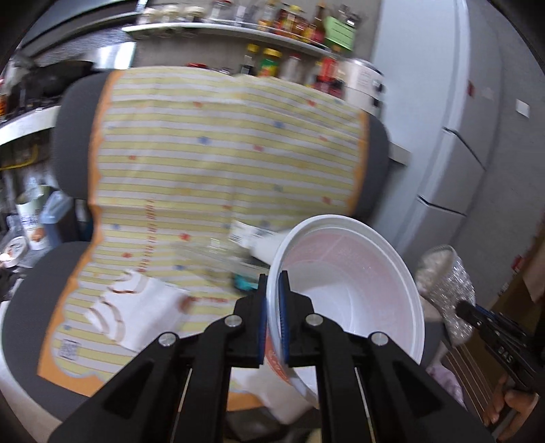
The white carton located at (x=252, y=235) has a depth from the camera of 36 cm.
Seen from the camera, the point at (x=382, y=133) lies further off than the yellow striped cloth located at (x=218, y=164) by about 10 cm.
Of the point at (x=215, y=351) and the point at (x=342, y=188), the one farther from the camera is the point at (x=342, y=188).
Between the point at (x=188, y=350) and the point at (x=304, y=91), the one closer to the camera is the point at (x=188, y=350).
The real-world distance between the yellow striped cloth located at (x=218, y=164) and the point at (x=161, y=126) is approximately 13 cm.
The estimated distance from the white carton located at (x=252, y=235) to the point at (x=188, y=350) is 30 cm.
